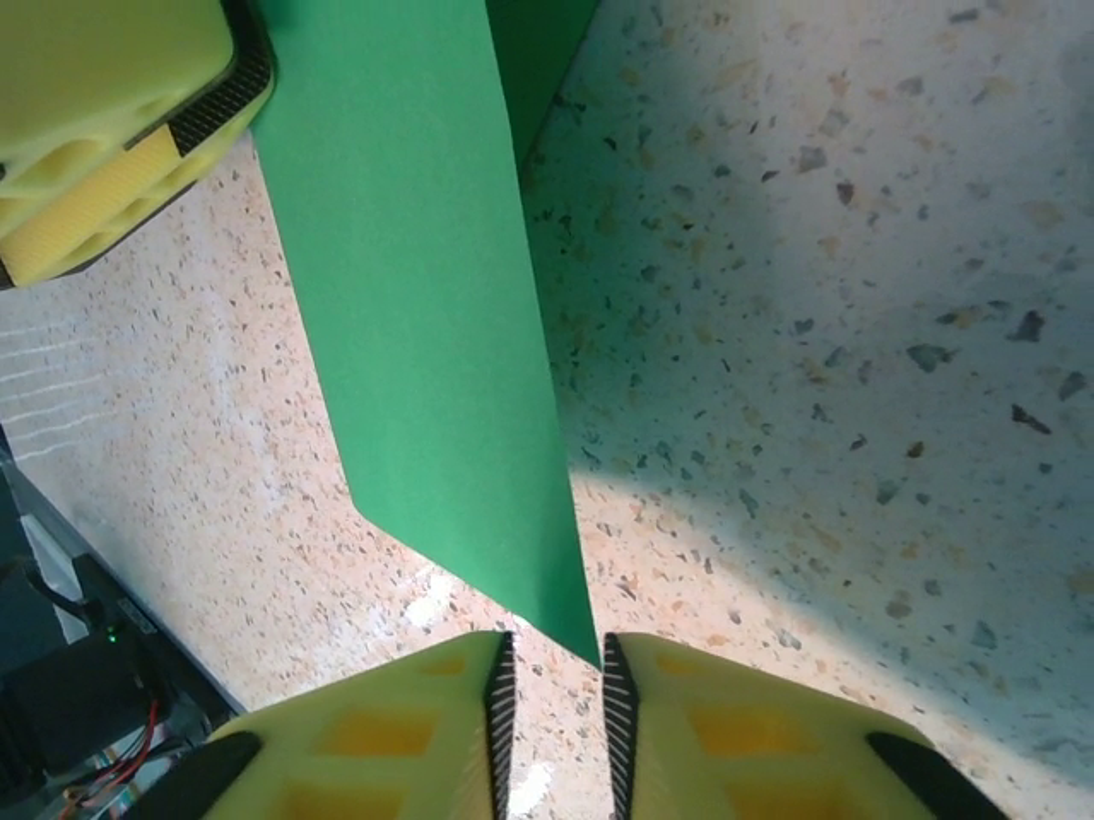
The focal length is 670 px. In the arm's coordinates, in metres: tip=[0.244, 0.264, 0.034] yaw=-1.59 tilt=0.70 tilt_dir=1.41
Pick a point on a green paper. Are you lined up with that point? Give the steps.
Green paper: at (385, 144)
Spot straight below the gripper: (667, 573)
Error right in the picture ≈ -0.040 m
Error up in the picture ≈ 0.068 m
Picture right, in the arm's axes = (cos(yaw), sin(yaw)) = (cos(-1.59), sin(-1.59)) = (-0.019, -1.000)
Picture up, in the arm's axes = (-sin(yaw), cos(yaw)) = (1.000, -0.019)
Move = error right × picture right + error up × picture up = -0.040 × (-0.019, -1.000) + 0.068 × (1.000, -0.019) = (0.069, 0.039) m
Goal = tip + move = (0.244, 0.264) + (0.069, 0.039) = (0.313, 0.303) m
Length of the move = √(0.069² + 0.039²) = 0.079 m
Lined up (within 0.02 m)? 0.079 ≥ 0.02, so no
